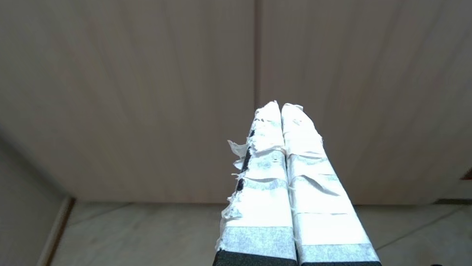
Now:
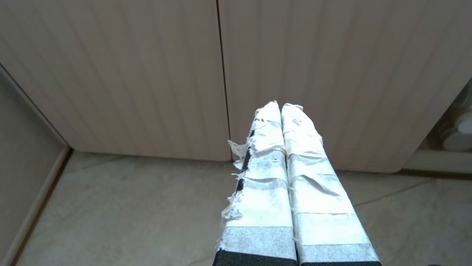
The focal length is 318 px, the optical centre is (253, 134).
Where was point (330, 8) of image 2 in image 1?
[387, 53]
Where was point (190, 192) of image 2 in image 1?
[210, 238]
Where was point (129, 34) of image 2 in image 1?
[149, 88]
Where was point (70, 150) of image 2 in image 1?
[72, 199]
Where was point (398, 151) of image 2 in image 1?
[435, 185]
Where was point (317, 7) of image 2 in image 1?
[373, 53]
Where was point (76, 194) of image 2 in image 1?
[84, 249]
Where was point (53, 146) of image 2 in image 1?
[54, 197]
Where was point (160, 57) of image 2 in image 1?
[183, 109]
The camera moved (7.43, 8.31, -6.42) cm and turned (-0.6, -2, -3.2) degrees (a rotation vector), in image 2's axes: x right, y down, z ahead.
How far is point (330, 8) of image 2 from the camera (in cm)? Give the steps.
In image 1: (387, 53)
Lens distortion: small
Without the rotation = (387, 53) rotated by (0.6, 2, 3.2) degrees = (405, 56)
Shift in x = 405 - 330 = 75 px
Pixels from centre = 405 - 253 = 152 px
Depth = (focal length * move right - pixels from centre * move ahead) / shift = (318 * 7.43 - 152 * (-6.42)) / 75 = (2362.74 - (-975.84)) / 75 = 3338.58 / 75 = 44.5 cm
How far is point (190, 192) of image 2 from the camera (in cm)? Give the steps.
In image 1: (210, 238)
Lens distortion: small
Without the rotation = (210, 238) rotated by (0.6, 2, 3.2) degrees = (216, 232)
Shift in y = 232 - 192 = 40 px
Pixels from centre = 232 - 134 = 98 px
Depth = (focal length * move down - pixels from centre * move ahead) / shift = (318 * 8.31 - 98 * (-6.42)) / 40 = (2642.58 - (-629.16)) / 40 = 3271.74 / 40 = 81.8 cm
